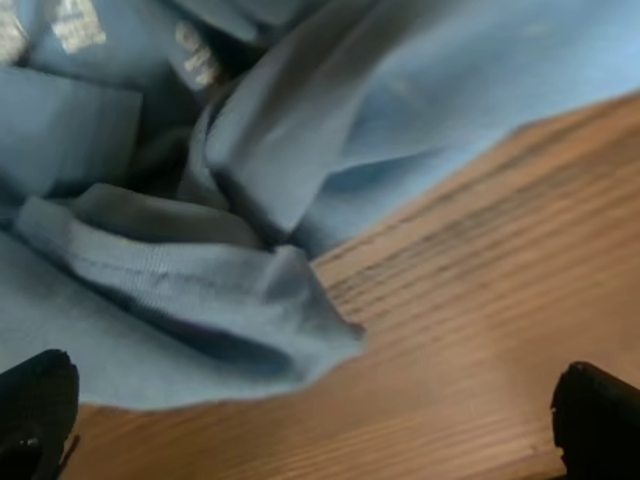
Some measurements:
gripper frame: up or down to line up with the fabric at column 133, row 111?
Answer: up
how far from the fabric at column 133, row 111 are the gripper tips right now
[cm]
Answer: 8.5 cm
